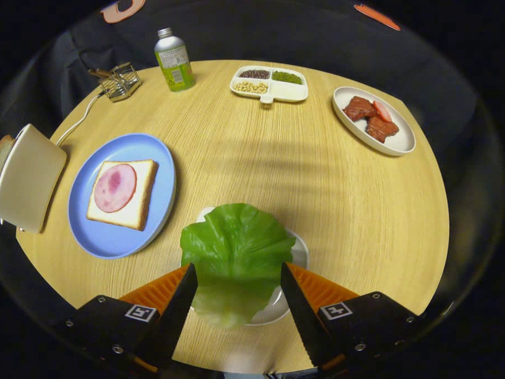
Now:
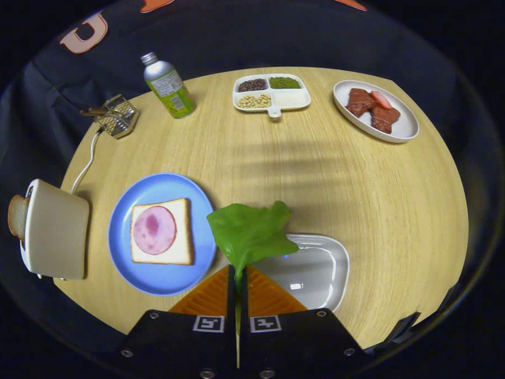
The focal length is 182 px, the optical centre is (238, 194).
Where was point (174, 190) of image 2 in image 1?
[145, 151]
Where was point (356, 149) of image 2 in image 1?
[341, 150]
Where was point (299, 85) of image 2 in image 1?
[301, 82]
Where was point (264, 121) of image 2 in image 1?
[254, 107]
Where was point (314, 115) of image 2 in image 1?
[307, 111]
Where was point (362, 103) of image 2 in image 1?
[360, 109]
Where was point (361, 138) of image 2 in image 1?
[350, 141]
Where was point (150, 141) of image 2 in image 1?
[141, 107]
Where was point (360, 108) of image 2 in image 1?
[356, 113]
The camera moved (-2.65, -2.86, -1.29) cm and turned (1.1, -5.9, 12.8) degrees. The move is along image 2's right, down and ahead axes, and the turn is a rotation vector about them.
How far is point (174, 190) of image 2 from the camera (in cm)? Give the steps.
In image 1: (145, 151)
Lens distortion: too large to triangulate
Depth by eye ≈ 27.5 cm
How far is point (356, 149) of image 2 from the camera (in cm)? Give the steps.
In image 1: (341, 150)
Lens distortion: too large to triangulate
Depth by eye ≈ 24.3 cm
